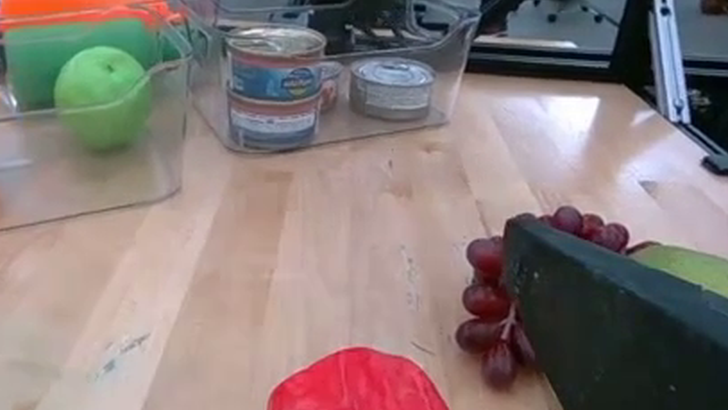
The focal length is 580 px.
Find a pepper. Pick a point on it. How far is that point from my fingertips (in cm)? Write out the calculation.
Where the fingertips would meet: pixel (335, 239), depth ≈ 11.0 cm
Pepper: pixel (367, 401), depth ≈ 19.6 cm
Forward = object depth - fingertip depth = 19.6 - 11.0 = 8.6 cm
Right of the fingertips ≈ 1.9 cm
Down from the fingertips ≈ 7.0 cm
Straight-line distance = sqrt(forward^2 + right^2 + down^2) = sqrt(8.6^2 + 1.9^2 + 7.0^2) = 11.3 cm
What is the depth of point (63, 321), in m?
0.068
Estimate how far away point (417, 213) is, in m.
0.416
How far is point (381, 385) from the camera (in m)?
0.202
